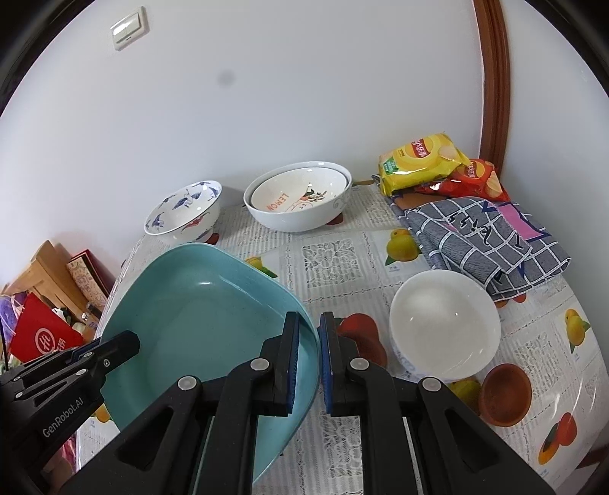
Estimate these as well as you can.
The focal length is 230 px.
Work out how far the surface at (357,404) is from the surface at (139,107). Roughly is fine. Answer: ~608 millimetres
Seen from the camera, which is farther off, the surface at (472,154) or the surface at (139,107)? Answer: The surface at (472,154), I'd say.
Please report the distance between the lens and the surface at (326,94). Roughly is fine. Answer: The camera is 390 millimetres from the surface at (326,94).
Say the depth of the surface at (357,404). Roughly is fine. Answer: Around 64 millimetres.
